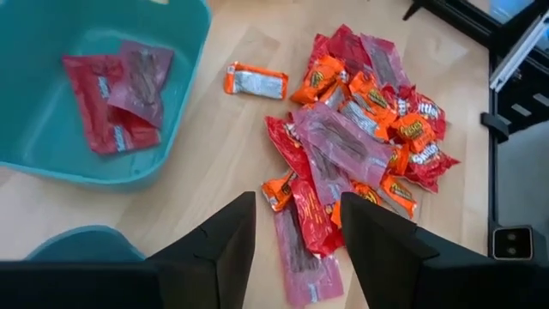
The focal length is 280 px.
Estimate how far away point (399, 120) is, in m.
0.371
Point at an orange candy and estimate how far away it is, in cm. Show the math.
Location: (414, 131)
Opposite edges: (403, 117), (426, 144)
Size in pixels = sqrt((426 - 403)**2 + (144 - 117)**2) = 35 px
Real size ~ 4.6 cm
Distance = focal length * real size / size in pixels = 280 * 4.6 / 35 = 36.8 cm
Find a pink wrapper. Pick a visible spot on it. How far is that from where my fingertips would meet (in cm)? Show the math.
Where the fingertips would meet: pixel (302, 205), depth ~ 11.0 cm
Pink wrapper: pixel (361, 155), depth ~ 32.3 cm
Forward = object depth - fingertip depth = 32.3 - 11.0 = 21.3 cm
Right of the fingertips ~ 8.8 cm
Down from the fingertips ~ -2.0 cm
Total distance = sqrt(forward**2 + right**2 + down**2) = sqrt(21.3**2 + 8.8**2 + (-2.0)**2) = 23.1 cm
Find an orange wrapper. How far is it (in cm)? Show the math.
Location: (256, 81)
Opposite edges: (225, 77), (286, 83)
Size in pixels = sqrt((286 - 225)**2 + (83 - 77)**2) = 61 px
Real size ~ 7.4 cm
Distance = focal length * real size / size in pixels = 280 * 7.4 / 61 = 34.0 cm
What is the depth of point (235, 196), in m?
0.290
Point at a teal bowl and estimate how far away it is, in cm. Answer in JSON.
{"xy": [52, 28], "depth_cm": 25.3}
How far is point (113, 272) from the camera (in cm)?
3.4
